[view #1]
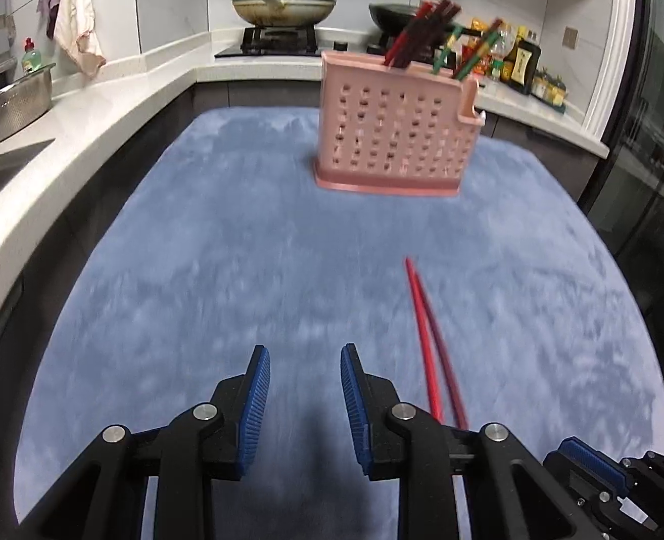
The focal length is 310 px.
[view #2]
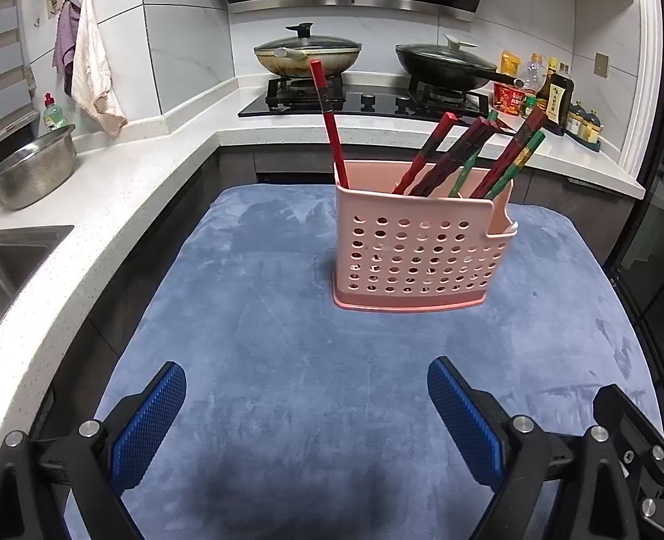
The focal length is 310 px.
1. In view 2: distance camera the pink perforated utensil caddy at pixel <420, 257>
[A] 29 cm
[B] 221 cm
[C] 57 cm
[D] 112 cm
A
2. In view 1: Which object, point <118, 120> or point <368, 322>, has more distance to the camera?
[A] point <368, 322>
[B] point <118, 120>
B
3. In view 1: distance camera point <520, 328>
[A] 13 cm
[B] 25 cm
B
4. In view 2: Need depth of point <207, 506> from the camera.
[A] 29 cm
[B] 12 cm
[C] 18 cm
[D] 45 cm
C
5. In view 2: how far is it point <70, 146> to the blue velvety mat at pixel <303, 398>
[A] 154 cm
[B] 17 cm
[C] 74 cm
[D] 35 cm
C
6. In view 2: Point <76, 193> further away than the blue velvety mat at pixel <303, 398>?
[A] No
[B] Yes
B
